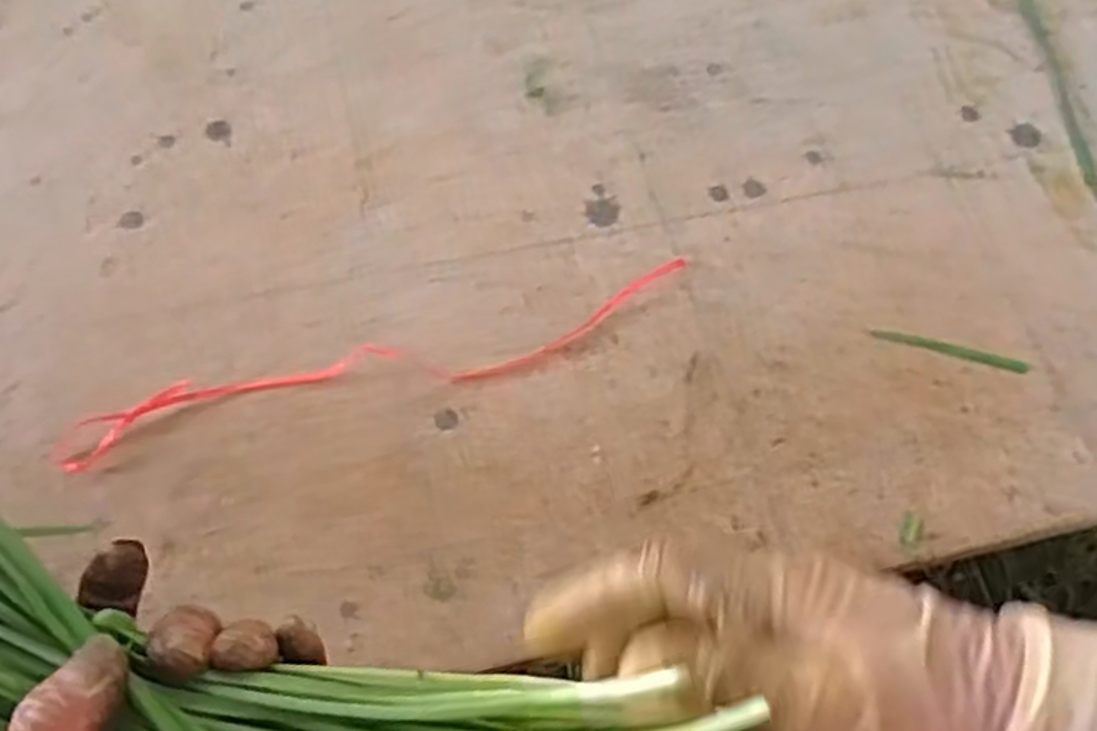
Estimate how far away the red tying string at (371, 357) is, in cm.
45.4
